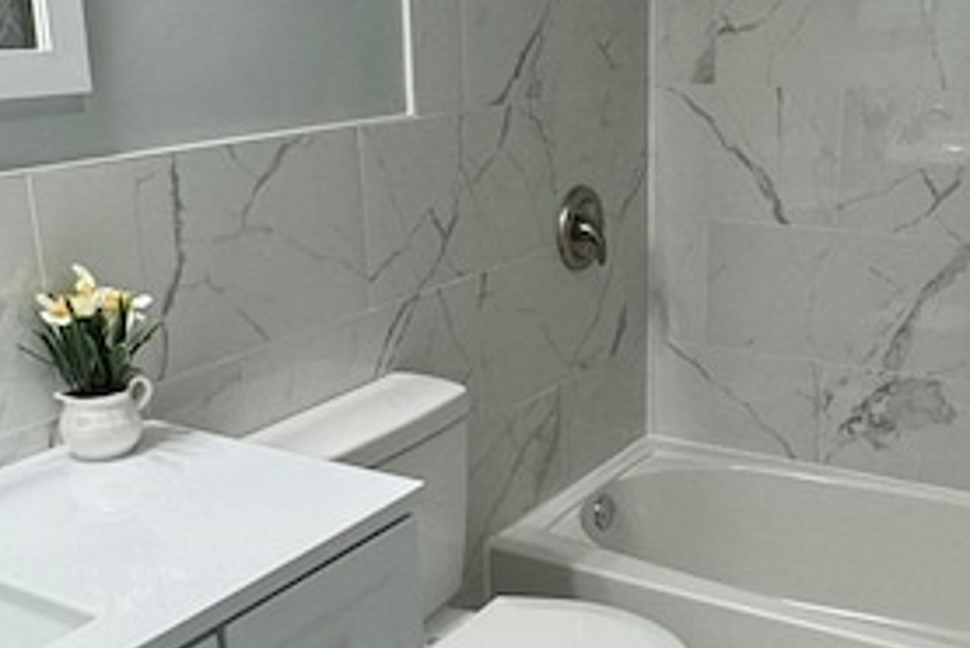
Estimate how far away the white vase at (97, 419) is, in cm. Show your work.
Opposite edges: (56, 419), (145, 419)
Actual span ~ 10.9 cm
Span in the image = 145 - 56 = 89 px
Focal length ~ 1230 px
Distance = focal length * actual span / span in the image = 1230 * 10.9 / 89 = 150.6 cm
